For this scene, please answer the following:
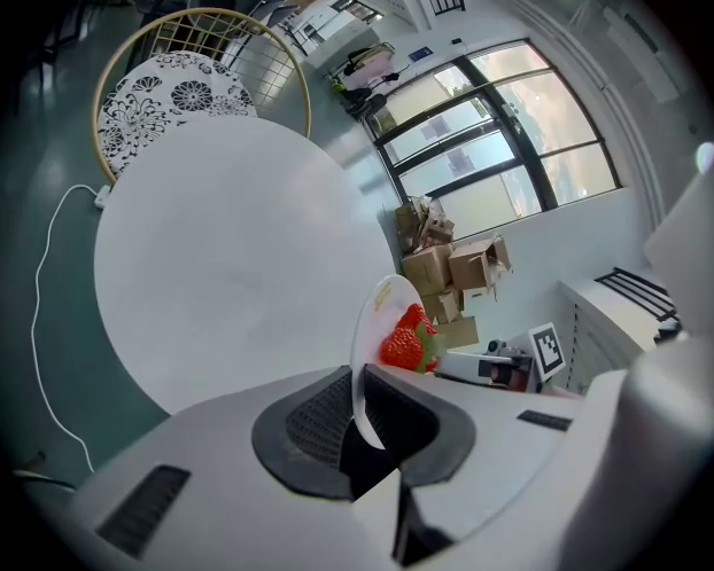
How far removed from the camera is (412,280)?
2.38m

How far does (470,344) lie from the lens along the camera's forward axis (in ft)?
10.18

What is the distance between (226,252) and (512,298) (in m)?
3.74

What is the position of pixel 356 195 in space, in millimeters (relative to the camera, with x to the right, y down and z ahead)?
(-1, -214, 383)

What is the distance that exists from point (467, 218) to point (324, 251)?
11.685ft

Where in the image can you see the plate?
[363, 341]

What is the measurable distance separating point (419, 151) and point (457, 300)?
290.4 centimetres

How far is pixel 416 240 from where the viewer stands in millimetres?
2445

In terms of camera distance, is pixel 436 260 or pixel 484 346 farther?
pixel 484 346

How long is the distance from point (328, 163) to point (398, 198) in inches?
130.36

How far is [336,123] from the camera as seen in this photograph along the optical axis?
2171mm

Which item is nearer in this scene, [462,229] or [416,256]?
[416,256]

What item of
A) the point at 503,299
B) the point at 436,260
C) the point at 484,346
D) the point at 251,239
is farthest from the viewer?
the point at 484,346

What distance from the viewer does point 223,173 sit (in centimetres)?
14.8

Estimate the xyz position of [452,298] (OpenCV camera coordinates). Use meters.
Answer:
(1.274, 0.179, 2.140)

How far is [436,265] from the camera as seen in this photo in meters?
2.17

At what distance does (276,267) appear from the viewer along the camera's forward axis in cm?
18.6

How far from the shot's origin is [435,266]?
2.17m
